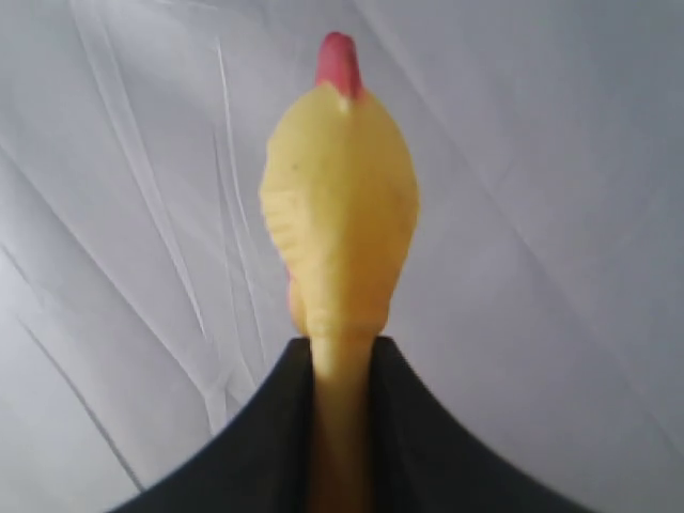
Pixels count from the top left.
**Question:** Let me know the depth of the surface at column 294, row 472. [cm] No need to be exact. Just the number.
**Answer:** 7

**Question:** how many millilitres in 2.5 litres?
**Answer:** 2500 millilitres

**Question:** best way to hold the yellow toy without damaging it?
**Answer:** Gentle, steady squeeze

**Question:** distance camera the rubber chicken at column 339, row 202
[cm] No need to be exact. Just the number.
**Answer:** 9

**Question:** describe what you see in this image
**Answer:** A yellow rubber chicken with a red comb is held between dark gripper fingers in front of a wrinkled pale grey surface.

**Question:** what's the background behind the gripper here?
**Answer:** It's a pale grey, creased sheet-like surface.

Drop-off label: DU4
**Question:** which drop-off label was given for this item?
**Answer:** The drop-off label is DU4.

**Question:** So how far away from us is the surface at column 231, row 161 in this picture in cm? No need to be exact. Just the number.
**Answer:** 40

